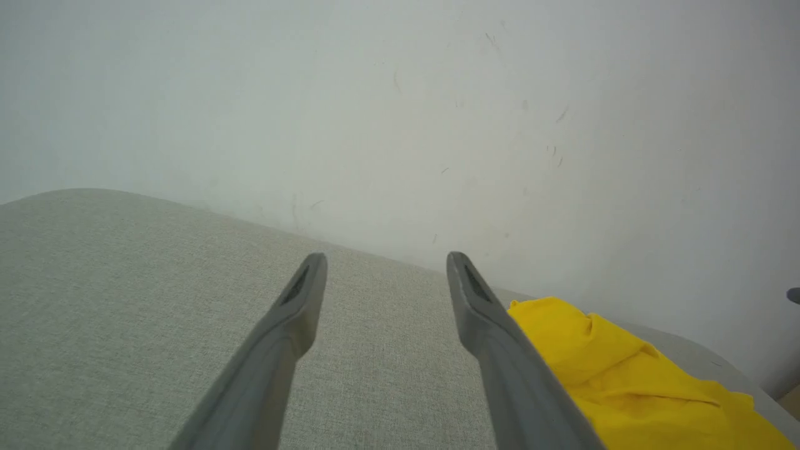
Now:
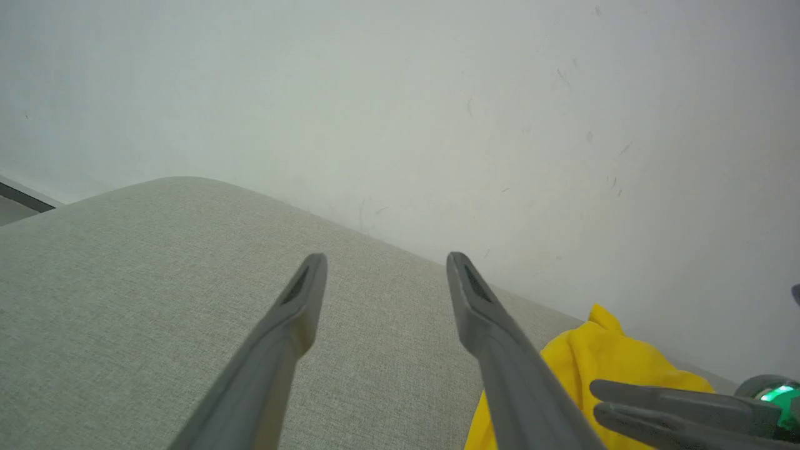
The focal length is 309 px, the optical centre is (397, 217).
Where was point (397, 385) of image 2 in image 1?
[317, 425]
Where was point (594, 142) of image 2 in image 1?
[530, 111]
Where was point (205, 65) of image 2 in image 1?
[83, 54]
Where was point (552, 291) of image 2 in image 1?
[504, 269]
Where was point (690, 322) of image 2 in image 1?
[637, 283]
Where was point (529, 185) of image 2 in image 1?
[470, 163]
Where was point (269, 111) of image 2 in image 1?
[168, 103]
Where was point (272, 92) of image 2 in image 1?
[168, 79]
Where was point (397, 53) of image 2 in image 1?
[310, 24]
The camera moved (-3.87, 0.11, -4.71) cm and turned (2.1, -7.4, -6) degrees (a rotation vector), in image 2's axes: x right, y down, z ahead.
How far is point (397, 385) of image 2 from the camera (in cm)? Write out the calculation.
In image 1: (317, 425)
Lens distortion: small
Without the rotation = (317, 425) rotated by (-2.1, 7.4, 6) degrees = (335, 428)
Shift in x = 335 − 397 = -62 px
Pixels from centre = 335 − 397 = -62 px
Depth = (focal length × move right − pixels from centre × move ahead) ÷ shift = (309 × (-3.87) − (-62) × (-4.71)) ÷ (-62) = (-1195.83 − 292.02) ÷ (-62) = -1487.85 ÷ (-62) = 24.0 cm
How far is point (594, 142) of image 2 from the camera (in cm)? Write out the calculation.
In image 1: (530, 111)
Lens distortion: small
Without the rotation = (530, 111) rotated by (-2.1, 7.4, 6) degrees = (589, 134)
Shift in y = 134 − 142 = -8 px, too small to triangulate
Depth ≈ 49.8 cm
